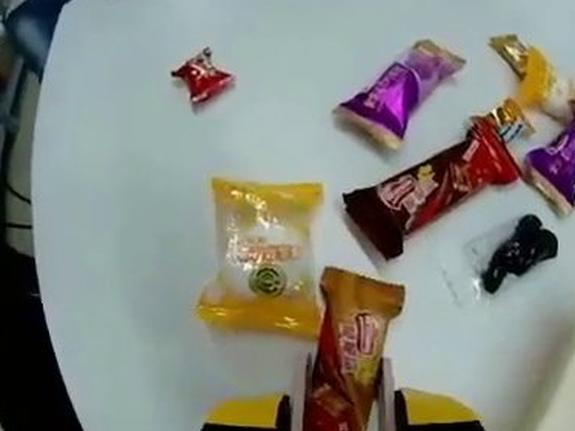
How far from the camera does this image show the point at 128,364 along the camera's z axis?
14.5 centimetres

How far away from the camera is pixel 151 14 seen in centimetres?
26.1

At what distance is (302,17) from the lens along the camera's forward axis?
0.216 m

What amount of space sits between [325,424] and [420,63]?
0.641ft

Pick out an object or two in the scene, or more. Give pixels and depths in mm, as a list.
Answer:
- orange-red snack packet [349, 360]: 119 mm
- small red candy [200, 76]: 190 mm
- purple packet [394, 96]: 158 mm
- dark red bar [432, 188]: 139 mm
- yellow packet [257, 253]: 134 mm

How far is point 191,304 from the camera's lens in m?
0.151

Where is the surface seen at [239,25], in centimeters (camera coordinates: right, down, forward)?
(-4.4, -14.9, 22.4)

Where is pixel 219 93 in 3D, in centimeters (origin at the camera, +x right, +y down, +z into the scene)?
(-4.6, -7.8, 19.7)

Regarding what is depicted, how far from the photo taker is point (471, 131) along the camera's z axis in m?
0.152

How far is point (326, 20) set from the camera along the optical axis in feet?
0.693

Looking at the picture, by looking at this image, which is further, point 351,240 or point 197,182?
point 197,182

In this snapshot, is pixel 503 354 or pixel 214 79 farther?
pixel 214 79

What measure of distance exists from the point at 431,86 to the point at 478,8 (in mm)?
136

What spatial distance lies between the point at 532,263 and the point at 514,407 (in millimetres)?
73

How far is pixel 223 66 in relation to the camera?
0.206 m

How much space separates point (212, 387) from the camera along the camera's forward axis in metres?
0.135

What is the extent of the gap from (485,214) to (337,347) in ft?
0.325

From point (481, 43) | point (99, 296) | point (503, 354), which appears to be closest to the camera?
point (503, 354)
